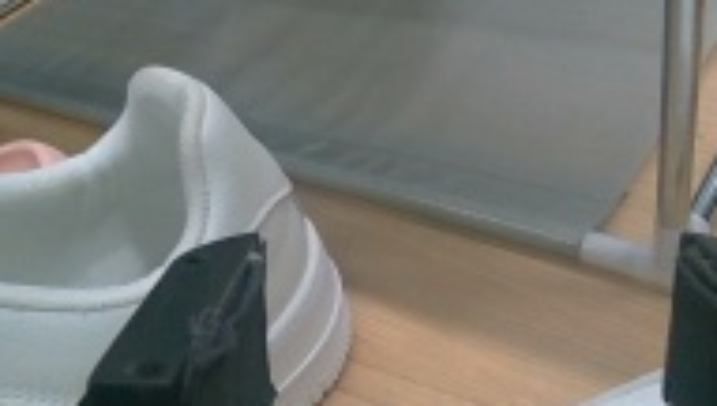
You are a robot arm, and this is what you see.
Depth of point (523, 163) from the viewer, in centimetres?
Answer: Estimated at 32.2 centimetres.
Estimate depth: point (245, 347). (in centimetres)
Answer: Depth: 8.7 centimetres.
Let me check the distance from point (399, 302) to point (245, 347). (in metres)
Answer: Close to 0.199 metres.
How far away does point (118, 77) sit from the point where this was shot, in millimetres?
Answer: 454 millimetres, roughly.
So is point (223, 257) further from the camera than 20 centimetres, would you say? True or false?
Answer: false
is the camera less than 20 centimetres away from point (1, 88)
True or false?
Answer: false
